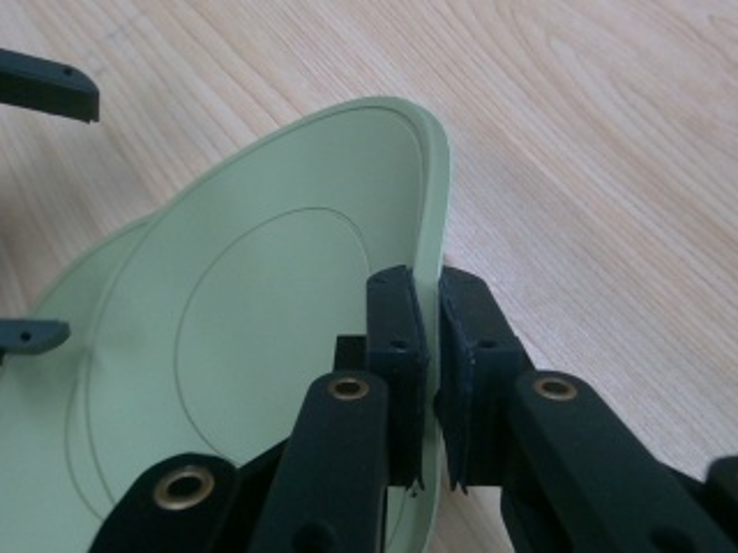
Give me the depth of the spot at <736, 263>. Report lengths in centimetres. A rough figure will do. 16
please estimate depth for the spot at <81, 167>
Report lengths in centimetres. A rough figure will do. 24
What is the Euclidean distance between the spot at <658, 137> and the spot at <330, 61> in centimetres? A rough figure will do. 14
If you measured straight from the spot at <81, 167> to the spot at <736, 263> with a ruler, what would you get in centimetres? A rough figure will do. 27
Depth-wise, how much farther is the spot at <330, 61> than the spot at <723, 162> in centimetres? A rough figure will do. 5
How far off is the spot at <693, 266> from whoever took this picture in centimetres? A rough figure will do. 16
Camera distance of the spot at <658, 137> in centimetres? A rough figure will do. 18
